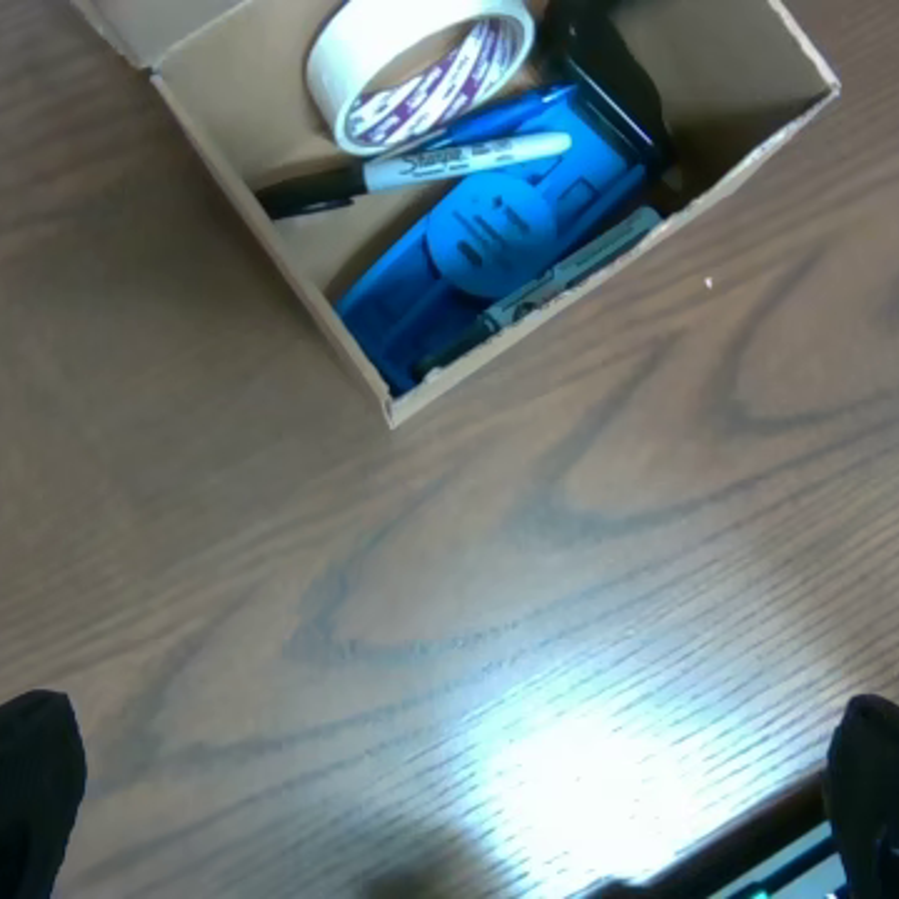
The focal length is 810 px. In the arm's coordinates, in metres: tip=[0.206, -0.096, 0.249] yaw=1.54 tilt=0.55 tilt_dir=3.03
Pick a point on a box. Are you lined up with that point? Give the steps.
Box: pixel (737, 71)
Going straight down, the gripper lands at: (414, 585)
Gap right in the image ≈ 0.119 m
Gap up in the image ≈ 0.199 m
Image right, in the arm's axes = (cos(yaw), sin(yaw)) = (cos(1.54), sin(1.54)) = (0.031, 1.000)
Image up, in the arm's axes = (-sin(yaw), cos(yaw)) = (-1.000, 0.031)
Move = gap right * image right + gap up * image up = 0.119 * (0.031, 1.000) + 0.199 * (-1.000, 0.031) = (-0.195, 0.125) m
Target = tip + move = (0.206, -0.096) + (-0.195, 0.125) = (0.011, 0.029) m
Distance to move = sqrt((-0.195)^2 + 0.125^2) = 0.232 m
Lined up (within 0.02 m)? 0.232 >= 0.02, so no
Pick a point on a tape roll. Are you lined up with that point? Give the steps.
Tape roll: pixel (410, 101)
Going straight down, the gripper lands at: (414, 585)
Gap right in the image ≈ -0.005 m
Gap up in the image ≈ 0.198 m
Image right, in the arm's axes = (cos(yaw), sin(yaw)) = (cos(1.54), sin(1.54)) = (0.031, 1.000)
Image up, in the arm's axes = (-sin(yaw), cos(yaw)) = (-1.000, 0.031)
Move = gap right * image right + gap up * image up = -0.005 * (0.031, 1.000) + 0.198 * (-1.000, 0.031) = (-0.198, 0.001) m
Target = tip + move = (0.206, -0.096) + (-0.198, 0.001) = (0.008, -0.095) m
Distance to move = sqrt((-0.198)^2 + 0.001^2) = 0.198 m
Lined up (within 0.02 m)? 0.198 >= 0.02, so no
